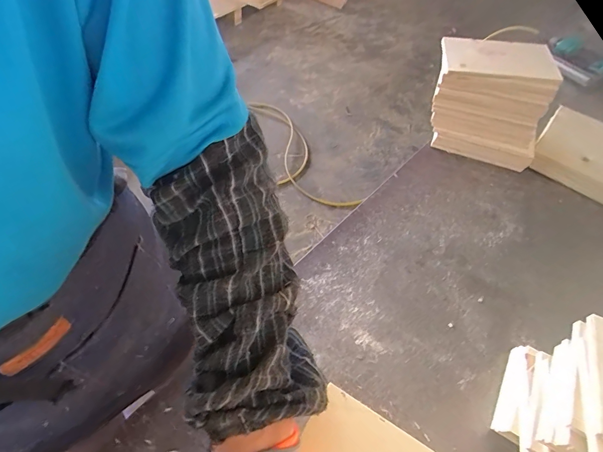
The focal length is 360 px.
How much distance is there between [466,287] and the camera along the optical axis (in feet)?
1.818

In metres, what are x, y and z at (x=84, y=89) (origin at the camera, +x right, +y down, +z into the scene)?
(-0.131, -0.083, 0.218)

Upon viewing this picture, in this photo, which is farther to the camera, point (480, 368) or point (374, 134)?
point (374, 134)

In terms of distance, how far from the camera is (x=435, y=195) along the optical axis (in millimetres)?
691

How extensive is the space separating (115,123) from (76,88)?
2.7 centimetres

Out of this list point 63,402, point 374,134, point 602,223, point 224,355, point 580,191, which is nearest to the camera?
point 224,355

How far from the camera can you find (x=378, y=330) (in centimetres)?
50.6

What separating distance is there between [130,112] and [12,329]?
21.9cm

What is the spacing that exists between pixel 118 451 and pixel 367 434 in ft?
0.956

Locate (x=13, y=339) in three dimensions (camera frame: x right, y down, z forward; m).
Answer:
(-0.243, 0.096, 0.303)

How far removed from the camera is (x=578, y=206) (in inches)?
28.52

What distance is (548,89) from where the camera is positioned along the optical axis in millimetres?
587

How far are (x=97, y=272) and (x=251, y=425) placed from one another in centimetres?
22.6

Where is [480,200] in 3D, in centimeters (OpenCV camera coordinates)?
(33.0, -4.6, 66.2)

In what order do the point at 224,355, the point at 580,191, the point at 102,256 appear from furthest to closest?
the point at 580,191, the point at 102,256, the point at 224,355

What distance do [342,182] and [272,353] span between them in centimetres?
156.2

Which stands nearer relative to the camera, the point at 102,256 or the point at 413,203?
the point at 102,256

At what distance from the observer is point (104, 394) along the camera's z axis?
0.492 meters

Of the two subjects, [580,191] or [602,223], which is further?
[580,191]

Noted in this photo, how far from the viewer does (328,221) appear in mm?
1574

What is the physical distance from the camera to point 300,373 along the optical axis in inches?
12.10

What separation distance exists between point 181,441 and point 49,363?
17.1 cm

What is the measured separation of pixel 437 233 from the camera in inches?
23.54
